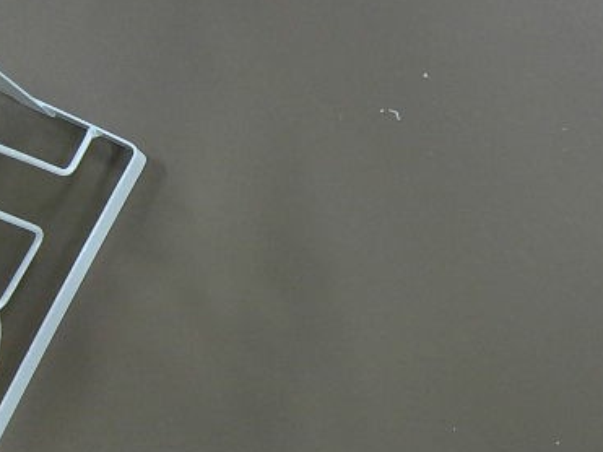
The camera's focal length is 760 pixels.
depth of point column 137, row 108 (cm) = 39.9
depth of point column 101, row 366 (cm) = 37.2
depth of point column 119, row 360 (cm) = 37.2
depth of point column 369, row 28 (cm) = 39.4
depth of point column 67, row 363 (cm) = 37.4
depth of point column 418, row 392 (cm) = 35.2
range point column 101, row 366 to point column 67, row 363 (cm) = 1.7
